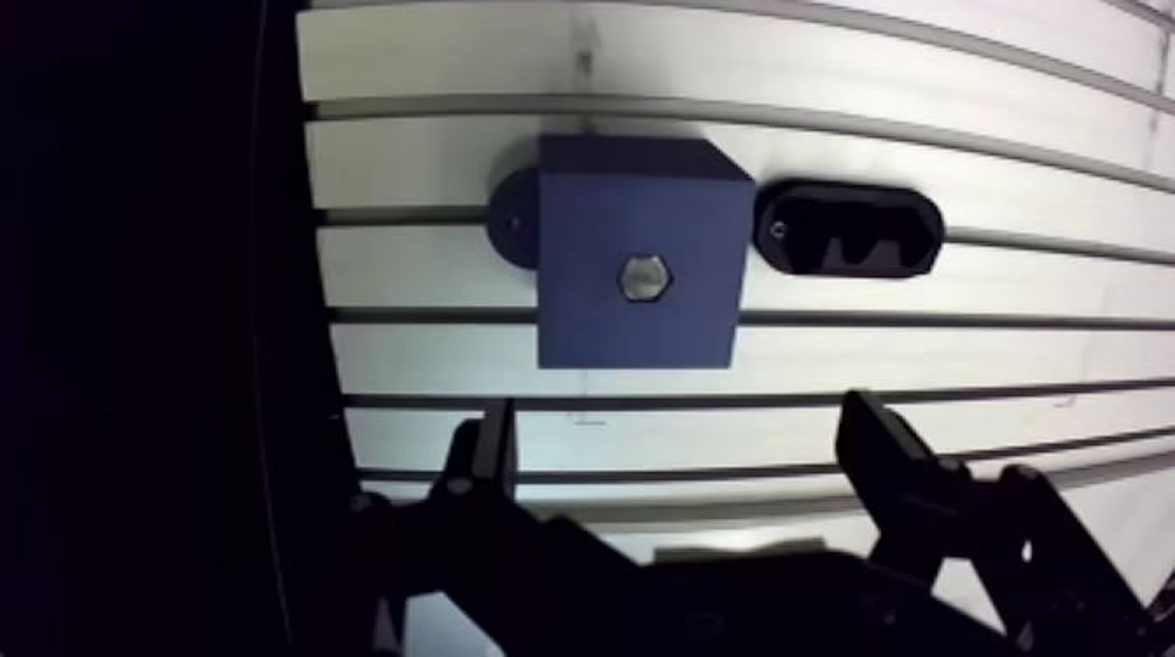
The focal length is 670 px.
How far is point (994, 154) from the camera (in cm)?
28.6
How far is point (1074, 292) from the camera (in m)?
0.324
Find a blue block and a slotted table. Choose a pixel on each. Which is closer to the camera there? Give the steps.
Blue block: at (633, 280), depth: about 23.6 cm
Slotted table: at (980, 350), depth: about 34.1 cm
Comparison: 23.6 < 34.1
Answer: blue block
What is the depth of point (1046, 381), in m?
0.355
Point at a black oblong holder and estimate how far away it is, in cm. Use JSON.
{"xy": [847, 229], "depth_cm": 27.2}
